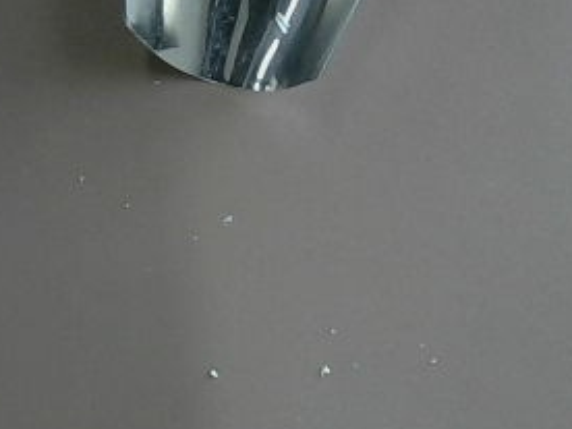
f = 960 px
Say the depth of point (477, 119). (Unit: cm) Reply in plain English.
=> Along the camera's viewing axis, point (477, 119) is 33.3 cm out.
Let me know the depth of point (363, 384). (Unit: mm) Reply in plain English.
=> The z-distance from the camera to point (363, 384) is 348 mm.
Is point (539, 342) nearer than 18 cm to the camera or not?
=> no
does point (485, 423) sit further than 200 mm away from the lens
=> yes
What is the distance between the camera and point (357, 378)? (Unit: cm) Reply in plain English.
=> Point (357, 378) lies at roughly 34.8 cm from the camera.
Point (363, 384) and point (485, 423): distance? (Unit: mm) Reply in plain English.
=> The actual distance between point (363, 384) and point (485, 423) is close to 45 mm.
